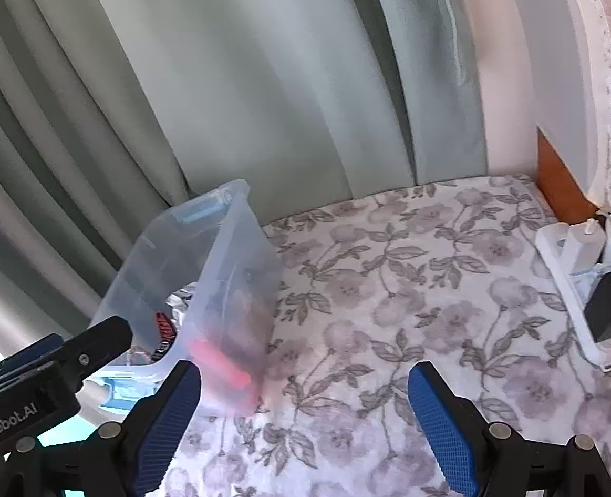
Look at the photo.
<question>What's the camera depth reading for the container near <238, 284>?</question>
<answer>379 millimeters</answer>
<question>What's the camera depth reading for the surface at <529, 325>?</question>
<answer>285 millimeters</answer>
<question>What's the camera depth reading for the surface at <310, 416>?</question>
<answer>323 millimeters</answer>
